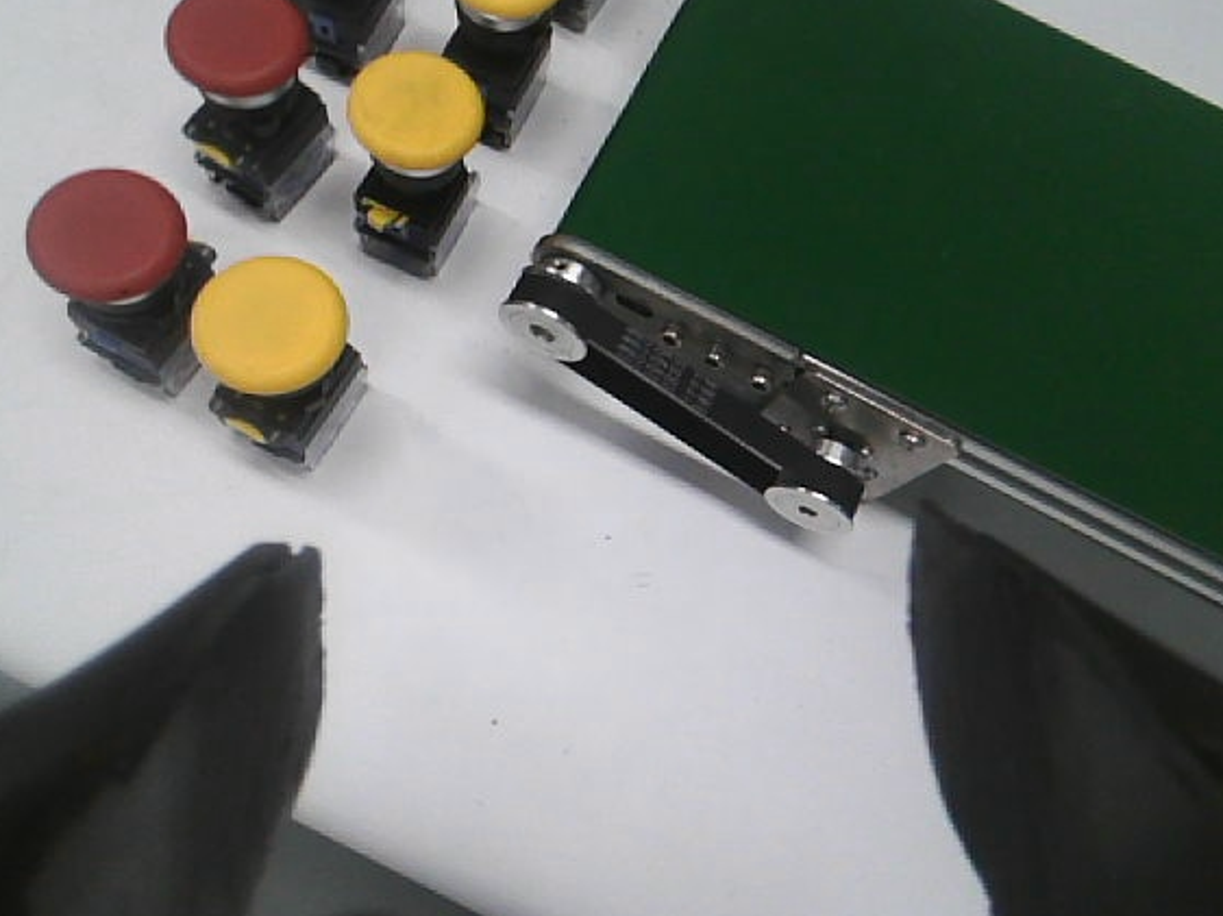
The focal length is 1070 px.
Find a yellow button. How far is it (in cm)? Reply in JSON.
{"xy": [270, 323], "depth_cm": 27.6}
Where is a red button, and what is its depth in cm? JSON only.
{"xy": [105, 233], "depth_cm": 27.9}
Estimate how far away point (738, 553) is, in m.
0.351
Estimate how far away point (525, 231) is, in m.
0.383
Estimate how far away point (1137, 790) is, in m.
0.074
